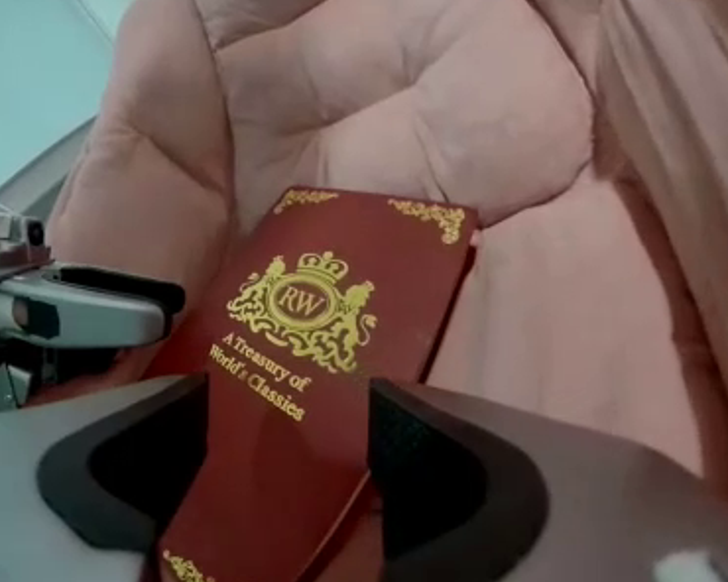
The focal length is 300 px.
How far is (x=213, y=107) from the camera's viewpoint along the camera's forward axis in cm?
28.8

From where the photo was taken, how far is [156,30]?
241mm

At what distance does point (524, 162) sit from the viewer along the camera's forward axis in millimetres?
185

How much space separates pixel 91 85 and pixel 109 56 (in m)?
0.164

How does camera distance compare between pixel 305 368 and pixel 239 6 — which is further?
pixel 239 6

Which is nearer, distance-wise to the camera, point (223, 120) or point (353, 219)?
point (353, 219)

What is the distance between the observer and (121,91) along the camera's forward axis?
23.5 cm

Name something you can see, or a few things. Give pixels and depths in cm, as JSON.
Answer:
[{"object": "red book", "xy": [333, 301], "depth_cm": 18.1}]

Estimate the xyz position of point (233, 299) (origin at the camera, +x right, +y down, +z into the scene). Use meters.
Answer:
(-0.093, 0.008, 0.200)

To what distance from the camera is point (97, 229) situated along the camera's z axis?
8.58 inches

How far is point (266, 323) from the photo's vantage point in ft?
0.602

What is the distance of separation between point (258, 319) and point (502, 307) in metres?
0.143

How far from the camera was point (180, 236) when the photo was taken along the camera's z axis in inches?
10.57

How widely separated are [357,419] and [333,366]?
0.099 ft

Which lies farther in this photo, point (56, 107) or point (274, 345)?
point (56, 107)

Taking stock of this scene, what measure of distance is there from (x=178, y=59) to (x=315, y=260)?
0.337 m

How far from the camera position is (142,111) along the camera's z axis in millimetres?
248

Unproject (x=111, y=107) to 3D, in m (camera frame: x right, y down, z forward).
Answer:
(-0.303, -0.220, 0.235)
